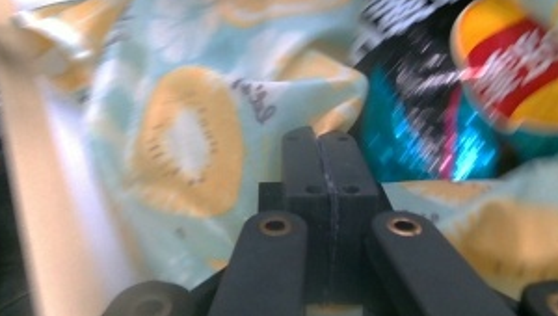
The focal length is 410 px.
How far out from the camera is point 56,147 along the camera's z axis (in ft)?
0.76

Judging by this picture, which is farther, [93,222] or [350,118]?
[93,222]

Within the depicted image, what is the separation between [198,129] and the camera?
158 mm

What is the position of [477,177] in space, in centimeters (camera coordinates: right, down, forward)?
(4.8, 0.5, 9.9)

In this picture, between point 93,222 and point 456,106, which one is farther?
point 93,222

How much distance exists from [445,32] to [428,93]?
2.2 cm

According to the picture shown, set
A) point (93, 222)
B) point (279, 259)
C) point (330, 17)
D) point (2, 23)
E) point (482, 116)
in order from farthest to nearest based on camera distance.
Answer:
1. point (2, 23)
2. point (93, 222)
3. point (330, 17)
4. point (482, 116)
5. point (279, 259)

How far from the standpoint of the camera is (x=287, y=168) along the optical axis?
91 millimetres

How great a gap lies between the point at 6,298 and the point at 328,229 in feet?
0.94

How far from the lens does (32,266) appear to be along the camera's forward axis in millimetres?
200

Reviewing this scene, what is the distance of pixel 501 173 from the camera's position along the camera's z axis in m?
0.10

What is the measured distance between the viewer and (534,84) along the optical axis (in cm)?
11.8

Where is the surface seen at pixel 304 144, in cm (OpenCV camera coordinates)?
(0.7, -0.4, 10.5)

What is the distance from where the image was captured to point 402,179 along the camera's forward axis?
0.11 metres

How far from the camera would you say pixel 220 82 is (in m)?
0.15

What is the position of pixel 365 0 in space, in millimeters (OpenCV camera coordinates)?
(32, -58, 145)

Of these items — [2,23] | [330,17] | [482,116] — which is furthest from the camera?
[2,23]

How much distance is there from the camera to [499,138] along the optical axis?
11.6 centimetres

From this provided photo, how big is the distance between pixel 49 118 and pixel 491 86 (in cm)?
23.9

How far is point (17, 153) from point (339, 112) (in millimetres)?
203

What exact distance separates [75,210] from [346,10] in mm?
164

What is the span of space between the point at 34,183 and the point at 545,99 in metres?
0.24

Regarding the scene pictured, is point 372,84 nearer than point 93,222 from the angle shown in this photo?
Yes
